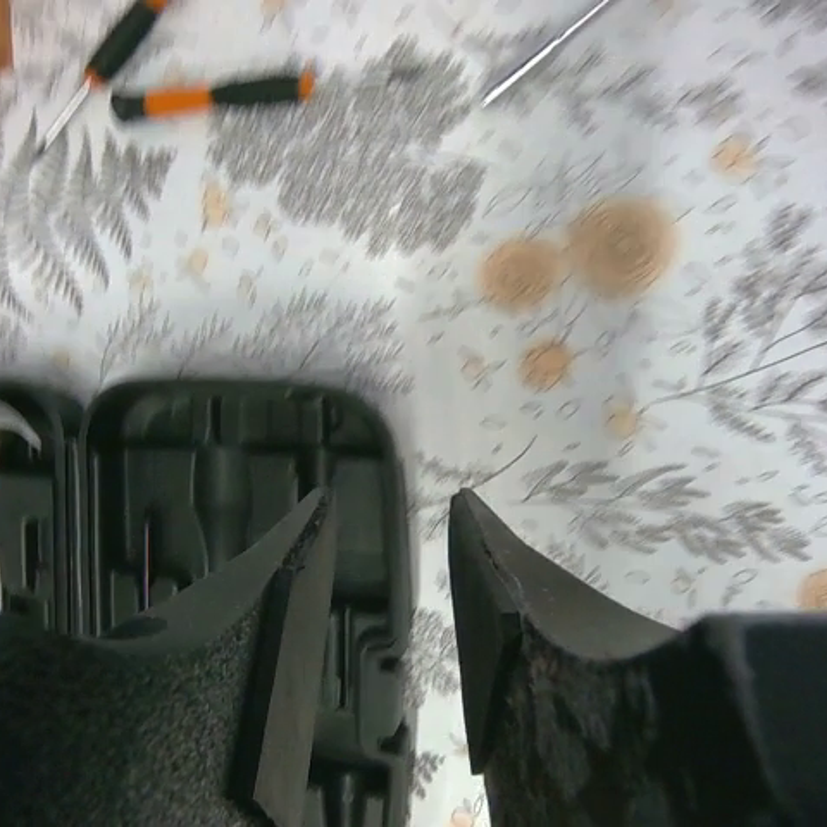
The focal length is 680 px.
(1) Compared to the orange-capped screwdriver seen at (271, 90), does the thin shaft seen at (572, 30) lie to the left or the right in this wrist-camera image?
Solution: Right.
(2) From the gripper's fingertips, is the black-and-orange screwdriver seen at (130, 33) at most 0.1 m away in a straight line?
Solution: No.
